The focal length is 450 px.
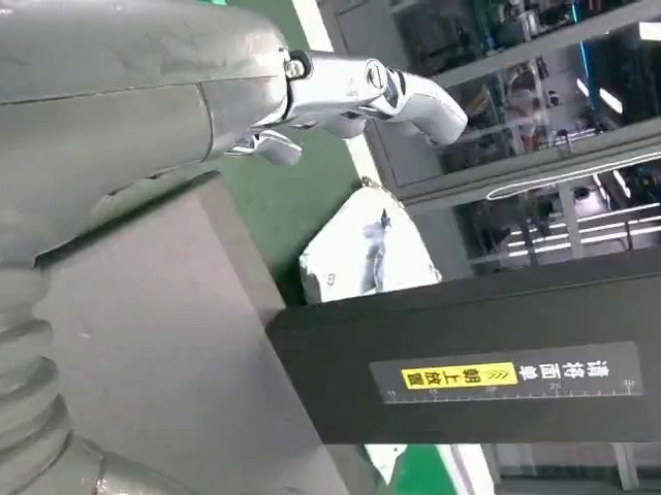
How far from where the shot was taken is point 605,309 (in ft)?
1.031

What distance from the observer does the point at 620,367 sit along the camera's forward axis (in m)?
0.329

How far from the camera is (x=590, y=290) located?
0.313 meters

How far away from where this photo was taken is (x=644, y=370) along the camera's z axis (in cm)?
32.3

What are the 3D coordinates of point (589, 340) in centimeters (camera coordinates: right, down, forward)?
(19.5, 7.1, 32.9)

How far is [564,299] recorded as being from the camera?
0.323m

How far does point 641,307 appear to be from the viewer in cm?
30.4

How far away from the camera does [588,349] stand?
33.2 cm

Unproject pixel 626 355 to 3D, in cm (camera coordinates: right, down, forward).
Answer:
(22.0, 8.0, 32.3)

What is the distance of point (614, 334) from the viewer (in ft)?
1.050

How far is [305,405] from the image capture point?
0.482m

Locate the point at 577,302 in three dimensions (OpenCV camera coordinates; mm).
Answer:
(181, 40, 320)
